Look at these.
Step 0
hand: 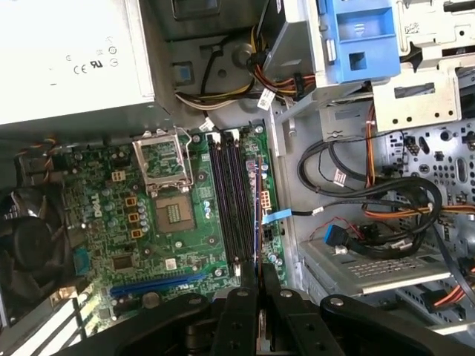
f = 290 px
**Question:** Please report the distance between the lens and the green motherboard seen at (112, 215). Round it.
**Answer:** ~33 cm.

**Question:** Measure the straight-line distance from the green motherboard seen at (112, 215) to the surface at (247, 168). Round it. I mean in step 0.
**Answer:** ~16 cm.

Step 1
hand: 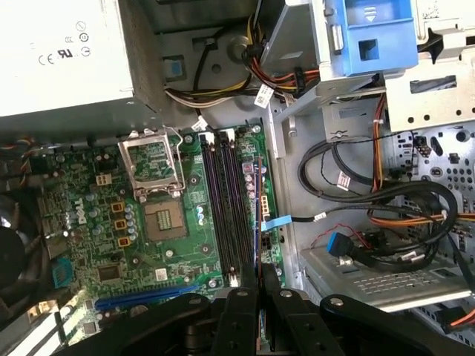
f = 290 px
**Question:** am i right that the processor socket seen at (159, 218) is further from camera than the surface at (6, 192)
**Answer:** Yes.

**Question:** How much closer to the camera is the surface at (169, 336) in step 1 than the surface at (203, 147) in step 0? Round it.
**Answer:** 24 cm.

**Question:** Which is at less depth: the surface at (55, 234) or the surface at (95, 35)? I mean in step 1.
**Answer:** The surface at (95, 35).

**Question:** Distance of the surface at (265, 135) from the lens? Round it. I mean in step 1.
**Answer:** ~32 cm.

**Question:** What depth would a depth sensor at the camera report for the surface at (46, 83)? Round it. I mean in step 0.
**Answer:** ~18 cm.

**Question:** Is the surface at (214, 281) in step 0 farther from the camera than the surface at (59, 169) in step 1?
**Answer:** Yes.

